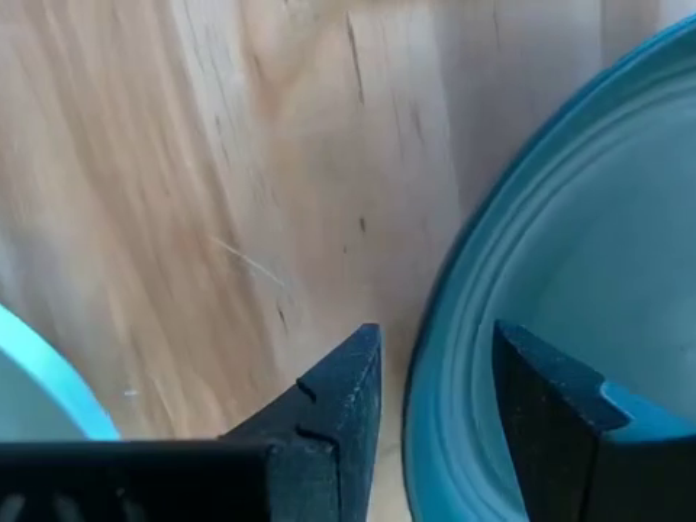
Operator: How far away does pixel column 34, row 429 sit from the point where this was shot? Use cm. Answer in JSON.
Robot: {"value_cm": 12.9}
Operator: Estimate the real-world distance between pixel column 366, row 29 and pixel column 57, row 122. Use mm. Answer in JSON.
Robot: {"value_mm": 72}
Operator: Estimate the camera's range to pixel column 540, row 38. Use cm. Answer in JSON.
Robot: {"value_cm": 11.3}
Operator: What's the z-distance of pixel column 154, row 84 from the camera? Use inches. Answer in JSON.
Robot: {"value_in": 4.3}
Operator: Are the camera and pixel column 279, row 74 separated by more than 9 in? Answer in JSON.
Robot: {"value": false}
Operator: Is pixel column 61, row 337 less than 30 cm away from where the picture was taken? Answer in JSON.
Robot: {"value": true}
